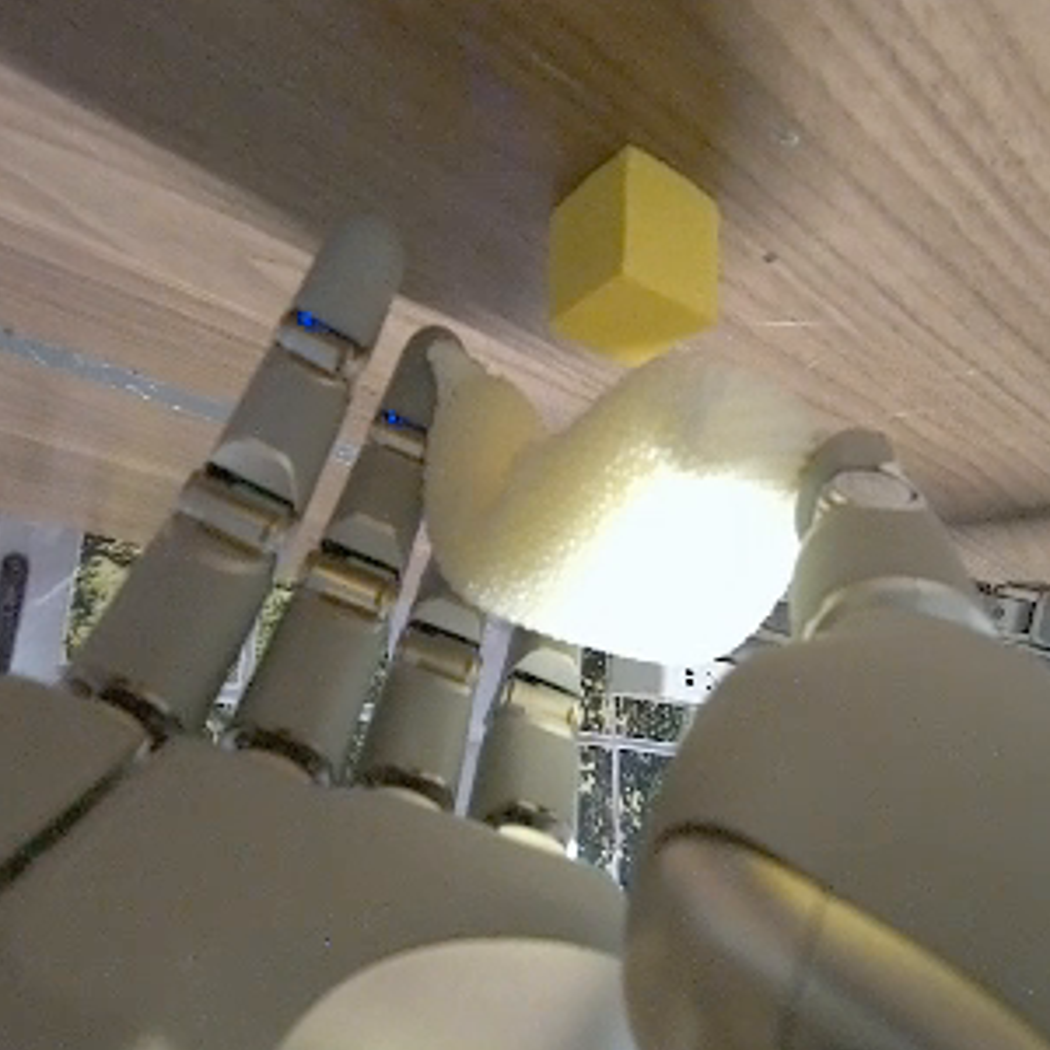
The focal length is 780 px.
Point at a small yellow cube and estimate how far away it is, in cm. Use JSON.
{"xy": [638, 243], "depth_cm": 14.2}
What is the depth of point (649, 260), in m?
0.14
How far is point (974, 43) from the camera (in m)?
0.12
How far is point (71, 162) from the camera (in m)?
0.16
